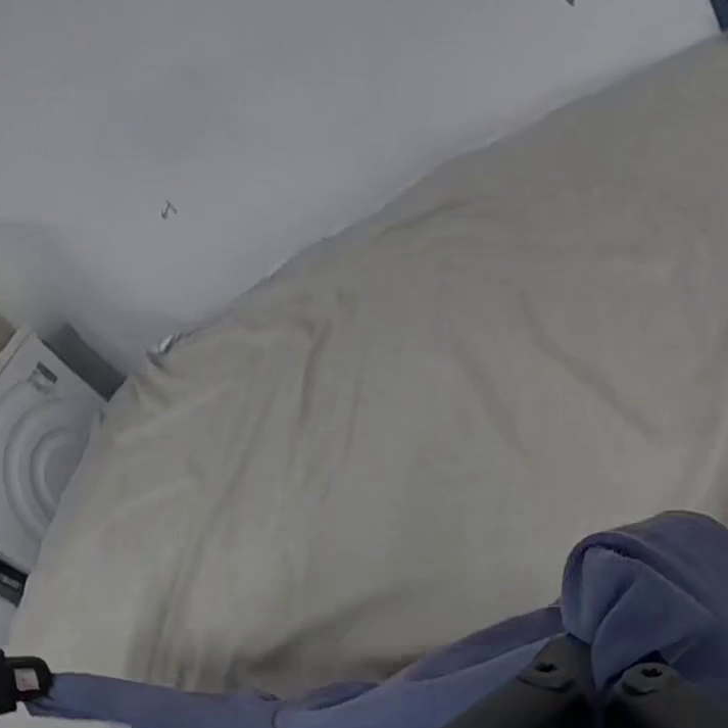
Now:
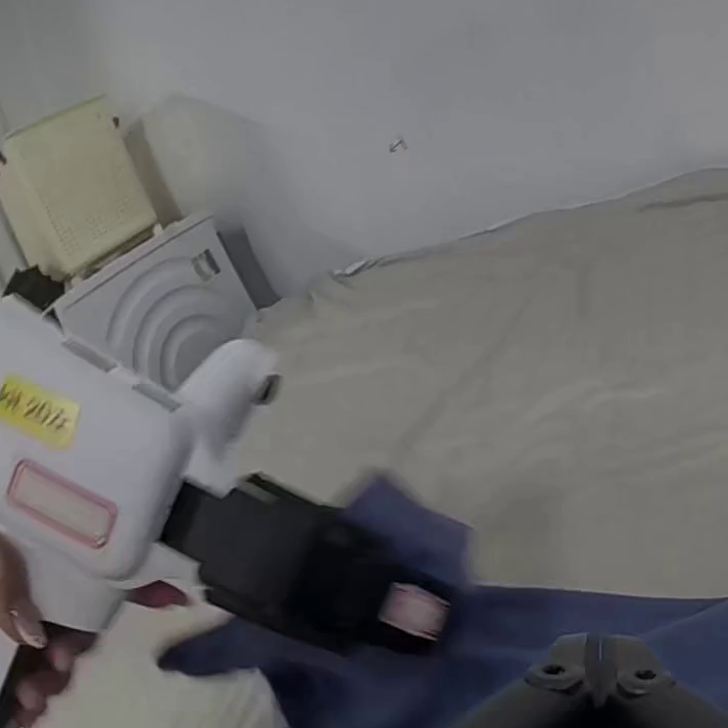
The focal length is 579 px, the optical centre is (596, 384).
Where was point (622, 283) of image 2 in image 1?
[345, 358]
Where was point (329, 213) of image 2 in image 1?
[135, 290]
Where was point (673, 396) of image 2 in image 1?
[357, 528]
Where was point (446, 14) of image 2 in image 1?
[170, 69]
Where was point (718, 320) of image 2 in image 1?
[406, 411]
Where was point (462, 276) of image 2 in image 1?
[238, 352]
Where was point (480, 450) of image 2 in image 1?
[230, 601]
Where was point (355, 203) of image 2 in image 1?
[154, 274]
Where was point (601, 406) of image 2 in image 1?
[307, 543]
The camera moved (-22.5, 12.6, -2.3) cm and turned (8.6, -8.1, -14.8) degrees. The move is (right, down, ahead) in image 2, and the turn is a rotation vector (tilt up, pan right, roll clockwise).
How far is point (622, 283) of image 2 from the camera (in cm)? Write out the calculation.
In image 1: (345, 358)
Lens distortion: too large to triangulate
Estimated depth: about 69.0 cm
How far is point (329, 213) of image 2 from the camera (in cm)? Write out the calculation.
In image 1: (135, 290)
Lens distortion: too large to triangulate
Estimated depth: about 140.0 cm
